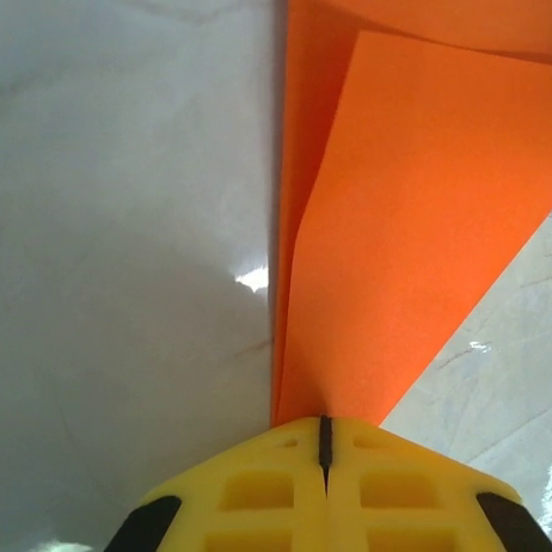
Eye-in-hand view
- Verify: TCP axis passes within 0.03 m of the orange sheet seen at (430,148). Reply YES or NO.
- NO
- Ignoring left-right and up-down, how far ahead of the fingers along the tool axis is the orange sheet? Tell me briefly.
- About 0.019 m, forward only.
